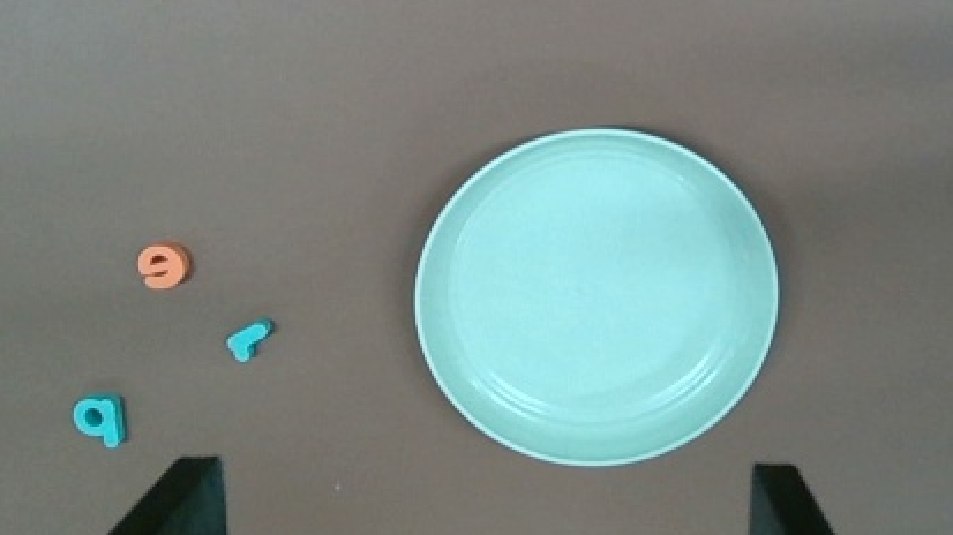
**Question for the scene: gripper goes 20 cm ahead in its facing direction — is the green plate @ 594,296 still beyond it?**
Yes.

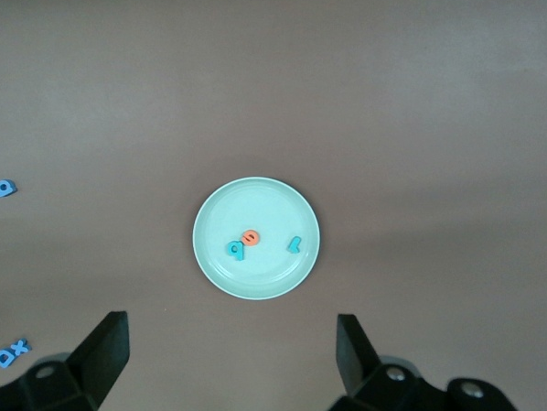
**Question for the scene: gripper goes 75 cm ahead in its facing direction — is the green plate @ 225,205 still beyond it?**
No.

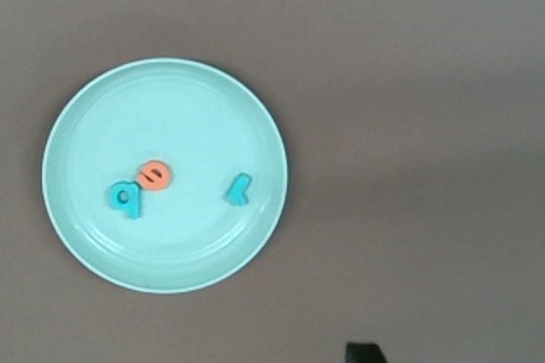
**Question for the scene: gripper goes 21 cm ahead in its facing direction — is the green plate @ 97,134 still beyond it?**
Yes.

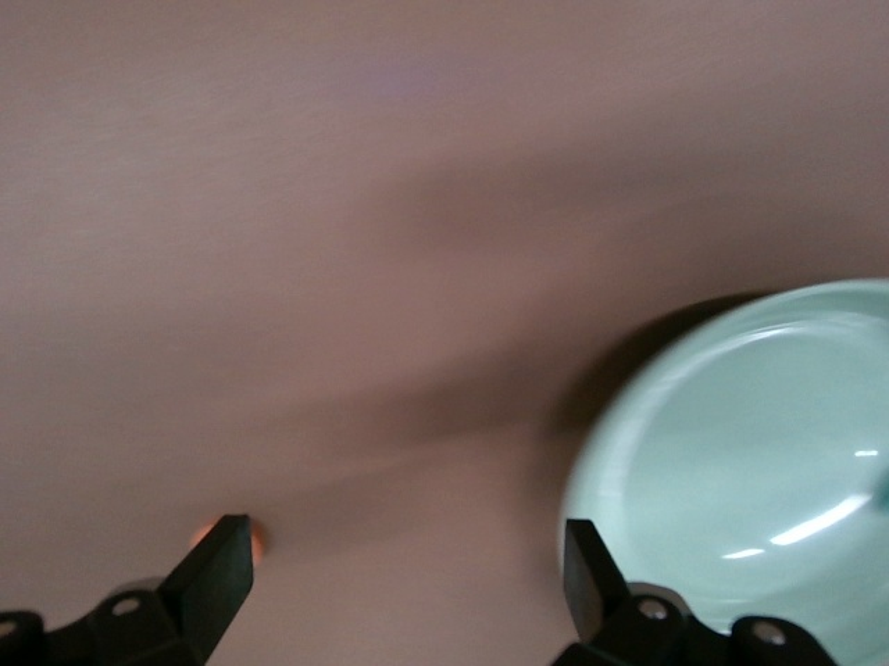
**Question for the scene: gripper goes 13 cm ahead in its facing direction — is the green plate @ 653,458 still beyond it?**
No.

